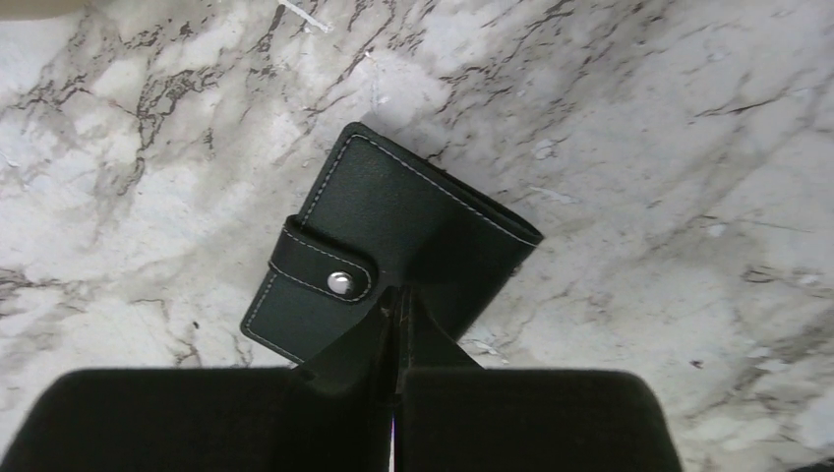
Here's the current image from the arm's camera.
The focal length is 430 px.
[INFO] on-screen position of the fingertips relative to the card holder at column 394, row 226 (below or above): Below
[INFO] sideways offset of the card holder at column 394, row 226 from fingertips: Left by 2 millimeters
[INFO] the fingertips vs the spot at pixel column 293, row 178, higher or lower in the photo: Lower
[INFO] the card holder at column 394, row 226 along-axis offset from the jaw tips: 19 millimeters
